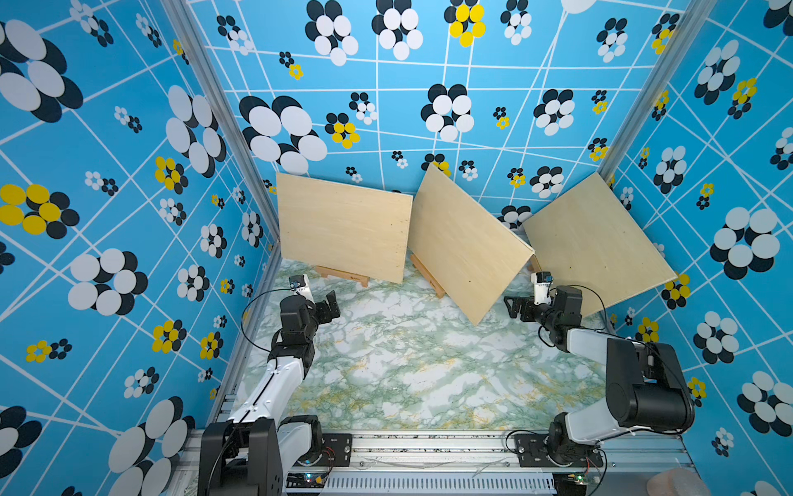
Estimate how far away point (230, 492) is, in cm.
40.2
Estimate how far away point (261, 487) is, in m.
0.399
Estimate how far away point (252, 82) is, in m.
0.839
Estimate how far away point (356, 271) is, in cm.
104.2
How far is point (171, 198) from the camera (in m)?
0.708
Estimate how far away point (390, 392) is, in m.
0.846
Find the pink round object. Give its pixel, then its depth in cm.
(673, 483), 69.6 cm
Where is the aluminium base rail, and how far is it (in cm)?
(353, 463), 73.7 cm
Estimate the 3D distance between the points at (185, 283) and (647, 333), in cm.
125.9
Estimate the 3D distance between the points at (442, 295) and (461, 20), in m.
0.760
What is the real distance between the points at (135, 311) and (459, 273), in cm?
78.4
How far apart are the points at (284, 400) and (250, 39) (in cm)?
85.0
